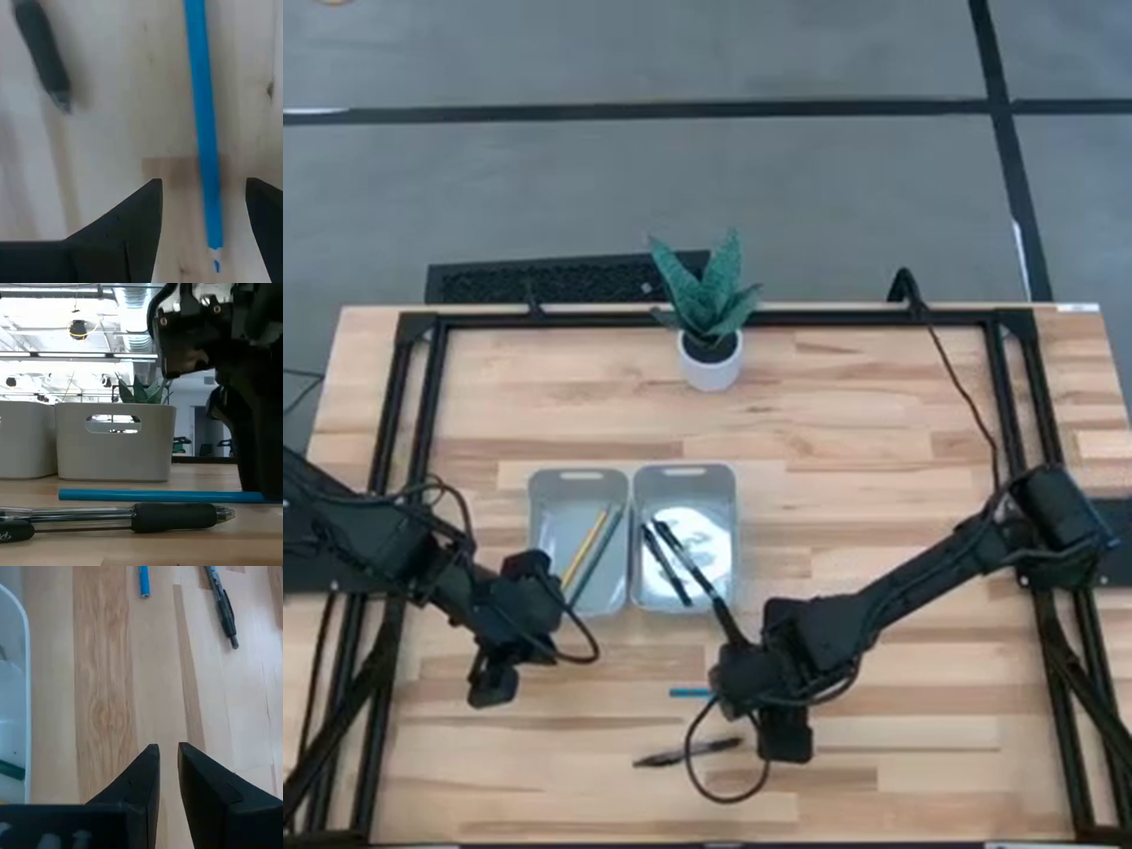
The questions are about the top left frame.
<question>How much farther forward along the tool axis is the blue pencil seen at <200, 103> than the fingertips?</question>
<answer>7 mm.</answer>
